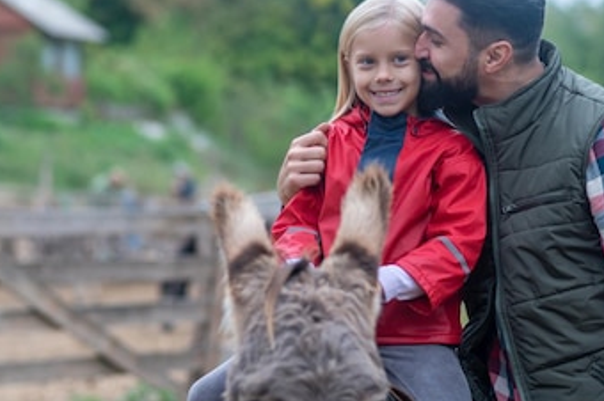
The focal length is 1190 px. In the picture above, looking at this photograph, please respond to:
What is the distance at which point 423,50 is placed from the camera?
3620 mm

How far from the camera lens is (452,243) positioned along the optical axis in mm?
3358

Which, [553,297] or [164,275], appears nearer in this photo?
[553,297]

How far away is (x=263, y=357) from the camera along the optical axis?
282 cm

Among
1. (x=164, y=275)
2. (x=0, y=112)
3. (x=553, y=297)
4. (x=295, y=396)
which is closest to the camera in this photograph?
(x=295, y=396)

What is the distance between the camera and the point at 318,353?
277cm

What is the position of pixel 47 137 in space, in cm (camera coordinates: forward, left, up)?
(4499, 958, 236)

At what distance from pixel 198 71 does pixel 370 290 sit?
5296 cm

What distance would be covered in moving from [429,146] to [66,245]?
19.1 metres

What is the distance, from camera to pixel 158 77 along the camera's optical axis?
55398mm

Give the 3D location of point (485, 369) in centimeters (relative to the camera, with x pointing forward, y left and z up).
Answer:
(378, -59, -54)

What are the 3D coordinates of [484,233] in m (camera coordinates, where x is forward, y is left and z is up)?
(3.41, -0.52, -0.09)

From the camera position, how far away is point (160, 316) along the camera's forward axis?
1088cm

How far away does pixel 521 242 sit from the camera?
3453 mm

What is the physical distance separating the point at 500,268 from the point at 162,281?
25.5 feet

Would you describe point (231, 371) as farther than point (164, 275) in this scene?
No

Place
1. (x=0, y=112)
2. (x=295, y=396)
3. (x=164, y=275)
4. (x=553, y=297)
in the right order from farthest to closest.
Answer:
(x=0, y=112), (x=164, y=275), (x=553, y=297), (x=295, y=396)

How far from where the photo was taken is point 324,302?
290 cm

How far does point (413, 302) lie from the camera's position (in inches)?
132

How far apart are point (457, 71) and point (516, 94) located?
19cm

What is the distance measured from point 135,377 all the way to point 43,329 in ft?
3.23

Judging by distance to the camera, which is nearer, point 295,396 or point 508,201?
point 295,396

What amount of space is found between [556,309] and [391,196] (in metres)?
0.63
